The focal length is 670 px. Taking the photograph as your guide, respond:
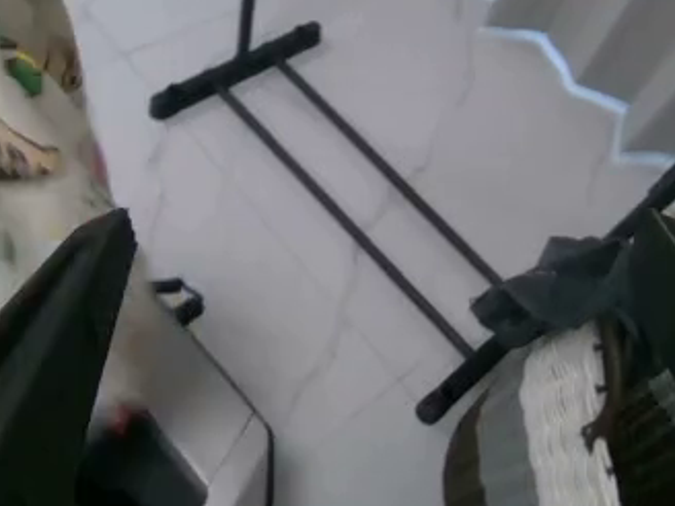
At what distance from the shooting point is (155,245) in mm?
1091

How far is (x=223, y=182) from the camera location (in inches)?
46.31

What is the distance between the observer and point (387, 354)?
1087 millimetres

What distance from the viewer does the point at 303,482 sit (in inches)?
38.14

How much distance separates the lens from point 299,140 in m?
1.25

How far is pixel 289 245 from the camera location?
114.5 centimetres

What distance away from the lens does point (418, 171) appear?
127.9 centimetres

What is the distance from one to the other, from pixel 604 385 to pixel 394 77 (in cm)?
92.0

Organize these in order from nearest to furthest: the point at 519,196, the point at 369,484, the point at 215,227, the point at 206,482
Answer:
the point at 206,482 → the point at 369,484 → the point at 215,227 → the point at 519,196

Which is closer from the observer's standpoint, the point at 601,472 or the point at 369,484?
the point at 601,472

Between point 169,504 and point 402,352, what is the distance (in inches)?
19.91

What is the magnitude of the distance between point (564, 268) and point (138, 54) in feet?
3.12

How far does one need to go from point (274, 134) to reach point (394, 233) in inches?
11.53

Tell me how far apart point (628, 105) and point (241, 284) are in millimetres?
926

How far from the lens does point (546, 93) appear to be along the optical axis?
4.748 ft

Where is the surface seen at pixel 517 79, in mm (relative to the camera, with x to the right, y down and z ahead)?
(394, -380, 1451)

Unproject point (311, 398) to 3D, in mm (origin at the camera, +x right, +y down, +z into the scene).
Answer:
(-40, 225, 1029)

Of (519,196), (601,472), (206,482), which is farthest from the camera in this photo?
(519,196)

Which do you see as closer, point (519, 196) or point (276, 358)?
point (276, 358)

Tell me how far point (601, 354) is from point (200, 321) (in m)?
0.63

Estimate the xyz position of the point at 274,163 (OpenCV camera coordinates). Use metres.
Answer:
(-0.115, -0.164, 1.219)

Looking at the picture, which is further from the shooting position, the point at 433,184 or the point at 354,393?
the point at 433,184

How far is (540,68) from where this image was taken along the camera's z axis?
58.18 inches
